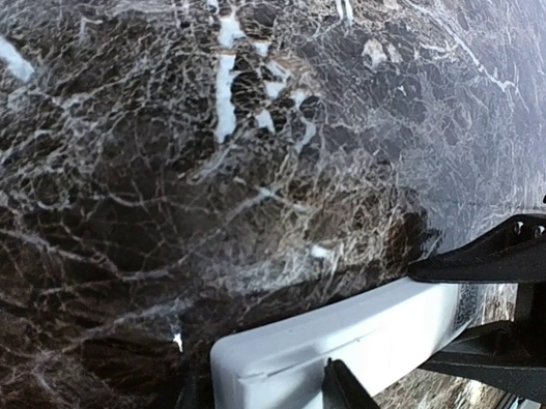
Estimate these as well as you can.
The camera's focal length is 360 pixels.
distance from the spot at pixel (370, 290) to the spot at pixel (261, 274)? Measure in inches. Approximately 2.2 inches.
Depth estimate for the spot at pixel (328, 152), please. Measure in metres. Approximately 0.121 metres.
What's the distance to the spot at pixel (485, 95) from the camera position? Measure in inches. Approximately 8.0 inches.
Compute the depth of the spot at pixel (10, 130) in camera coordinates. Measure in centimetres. Approximately 6.5 centimetres.
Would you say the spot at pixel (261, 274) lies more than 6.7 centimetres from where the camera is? Yes.
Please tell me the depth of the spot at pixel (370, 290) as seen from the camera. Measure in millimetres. Approximately 140 millimetres.
